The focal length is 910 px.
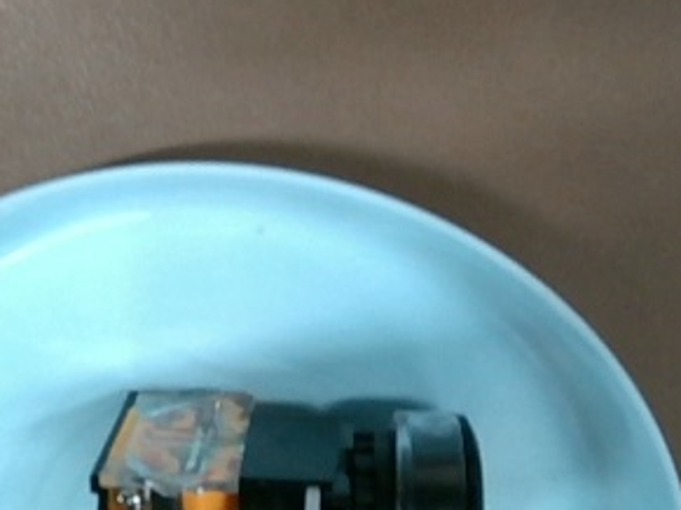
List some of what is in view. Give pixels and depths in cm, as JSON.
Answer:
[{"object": "orange switch", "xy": [277, 506], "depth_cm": 15.0}]

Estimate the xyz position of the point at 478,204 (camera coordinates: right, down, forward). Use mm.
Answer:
(26, -9, 170)

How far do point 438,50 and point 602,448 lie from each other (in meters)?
0.081

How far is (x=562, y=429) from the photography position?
17.4 cm

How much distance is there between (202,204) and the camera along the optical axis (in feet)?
0.525

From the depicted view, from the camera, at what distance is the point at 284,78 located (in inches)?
6.42

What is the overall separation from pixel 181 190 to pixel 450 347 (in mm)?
58

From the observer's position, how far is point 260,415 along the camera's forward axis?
0.169m

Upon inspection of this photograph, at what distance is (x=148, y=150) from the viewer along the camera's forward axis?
0.167m

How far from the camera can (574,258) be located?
0.173 m

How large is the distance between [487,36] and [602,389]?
2.64 inches

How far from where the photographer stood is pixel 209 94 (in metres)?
0.164

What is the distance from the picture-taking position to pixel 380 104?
0.164 m

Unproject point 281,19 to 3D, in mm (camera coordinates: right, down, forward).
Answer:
(-10, -41, 160)
